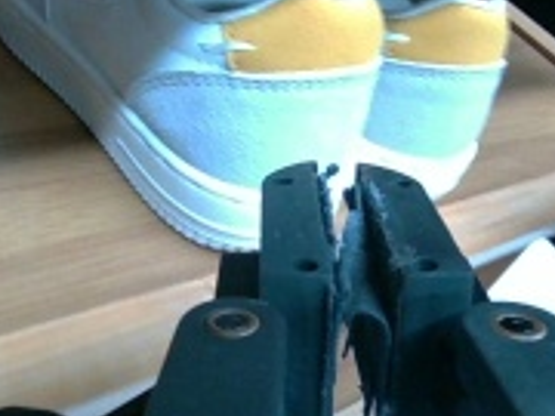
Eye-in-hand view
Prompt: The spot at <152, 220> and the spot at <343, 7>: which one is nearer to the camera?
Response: The nearer to the camera, of the spot at <152, 220> and the spot at <343, 7>, is the spot at <343, 7>.

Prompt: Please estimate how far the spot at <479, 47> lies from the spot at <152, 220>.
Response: Measured in 3D, the distance from the spot at <479, 47> to the spot at <152, 220> is 10.1 cm.

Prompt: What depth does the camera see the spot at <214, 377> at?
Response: The camera sees the spot at <214, 377> at a depth of 6.2 cm.

